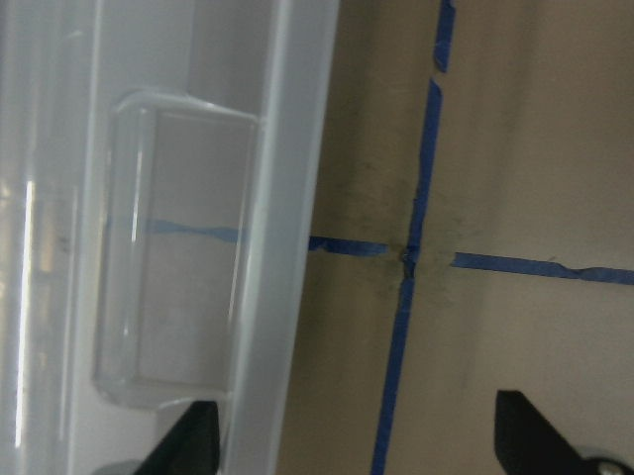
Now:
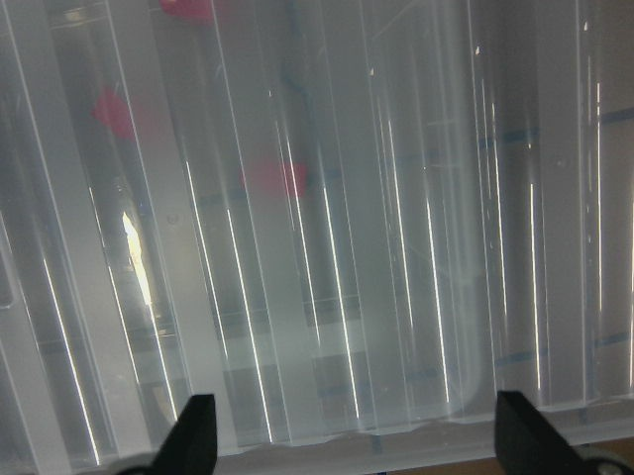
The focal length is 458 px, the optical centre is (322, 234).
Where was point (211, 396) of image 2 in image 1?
on the gripper
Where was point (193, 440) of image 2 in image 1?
on the gripper
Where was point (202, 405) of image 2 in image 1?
on the gripper
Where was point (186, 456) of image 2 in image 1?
on the gripper
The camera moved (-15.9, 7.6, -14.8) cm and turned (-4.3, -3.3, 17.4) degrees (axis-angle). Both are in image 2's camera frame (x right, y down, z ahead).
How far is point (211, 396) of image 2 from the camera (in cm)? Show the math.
Same point in image 1: it moves with the camera, so can't triangulate
Depth ≈ 14.3 cm
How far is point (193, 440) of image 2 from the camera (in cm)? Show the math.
Same point in image 1: it moves with the camera, so can't triangulate
Depth ≈ 12.1 cm
